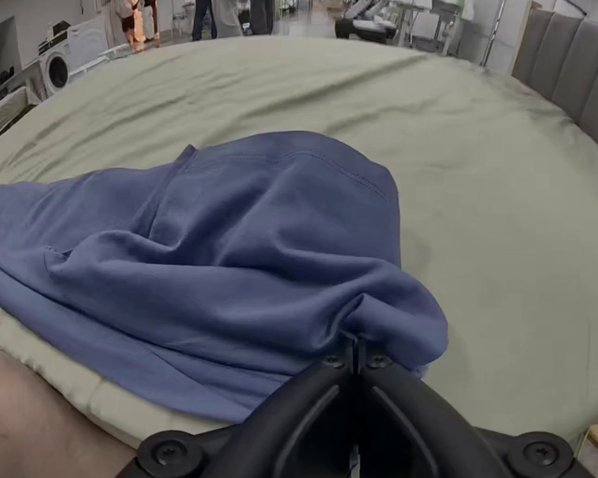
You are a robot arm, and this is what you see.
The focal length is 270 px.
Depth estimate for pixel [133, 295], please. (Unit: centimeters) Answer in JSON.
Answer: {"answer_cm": 12.1}
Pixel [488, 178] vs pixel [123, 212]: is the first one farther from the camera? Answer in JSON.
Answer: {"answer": true}
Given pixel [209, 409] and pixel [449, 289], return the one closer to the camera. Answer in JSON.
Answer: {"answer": "pixel [209, 409]"}
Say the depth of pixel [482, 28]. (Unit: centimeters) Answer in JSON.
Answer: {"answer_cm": 214.4}
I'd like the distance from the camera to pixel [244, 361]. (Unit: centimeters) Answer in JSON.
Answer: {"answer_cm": 11.2}
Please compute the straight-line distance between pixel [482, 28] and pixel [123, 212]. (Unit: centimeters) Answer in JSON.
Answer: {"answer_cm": 410.4}
